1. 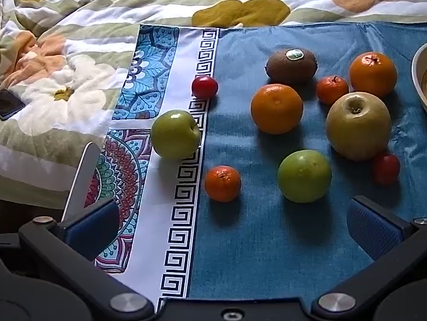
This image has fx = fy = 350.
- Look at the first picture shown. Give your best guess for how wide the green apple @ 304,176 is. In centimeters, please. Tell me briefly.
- It's about 5.3 cm across.
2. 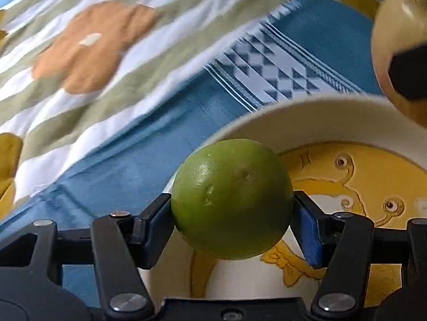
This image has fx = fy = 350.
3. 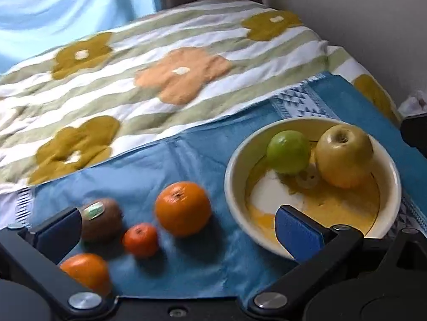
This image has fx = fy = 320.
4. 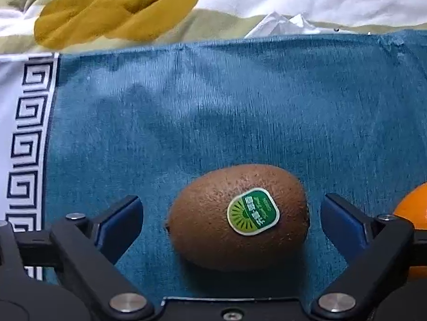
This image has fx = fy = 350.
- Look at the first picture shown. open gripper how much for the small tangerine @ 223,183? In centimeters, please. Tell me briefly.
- The small tangerine @ 223,183: about 3.8 cm.
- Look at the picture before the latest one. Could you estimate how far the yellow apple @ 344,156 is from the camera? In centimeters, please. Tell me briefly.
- About 30.6 cm from the camera.
